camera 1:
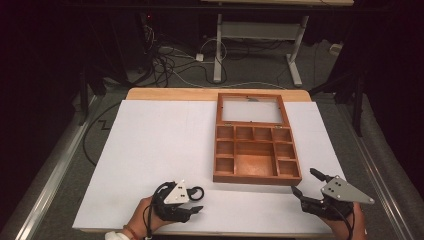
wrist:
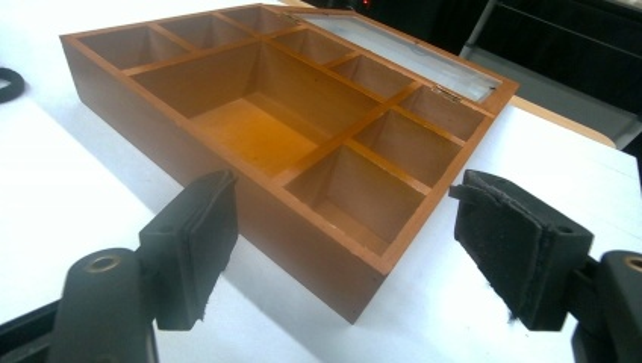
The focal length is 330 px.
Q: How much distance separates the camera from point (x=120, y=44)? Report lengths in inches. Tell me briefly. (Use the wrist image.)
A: Somewhere near 9.6 inches.
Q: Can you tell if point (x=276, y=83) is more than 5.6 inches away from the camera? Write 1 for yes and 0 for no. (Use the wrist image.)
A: 1
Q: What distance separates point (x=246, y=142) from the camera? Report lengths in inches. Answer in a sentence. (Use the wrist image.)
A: The camera is 9.9 inches from point (x=246, y=142).
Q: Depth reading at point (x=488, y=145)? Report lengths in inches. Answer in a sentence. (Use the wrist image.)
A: The depth is 12.6 inches.
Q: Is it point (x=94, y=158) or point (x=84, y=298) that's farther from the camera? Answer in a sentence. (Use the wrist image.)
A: Point (x=94, y=158) is the farther one.
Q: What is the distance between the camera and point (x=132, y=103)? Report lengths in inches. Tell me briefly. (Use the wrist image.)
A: Somewhere near 7.7 inches.
